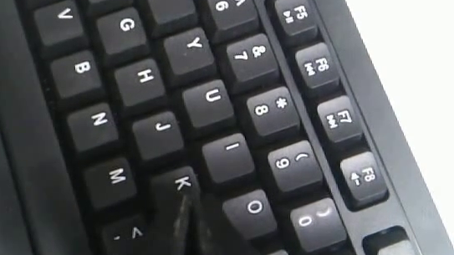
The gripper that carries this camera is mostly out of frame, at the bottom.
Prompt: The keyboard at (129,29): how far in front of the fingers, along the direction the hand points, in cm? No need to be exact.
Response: about 4 centimeters

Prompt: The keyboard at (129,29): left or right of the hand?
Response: left

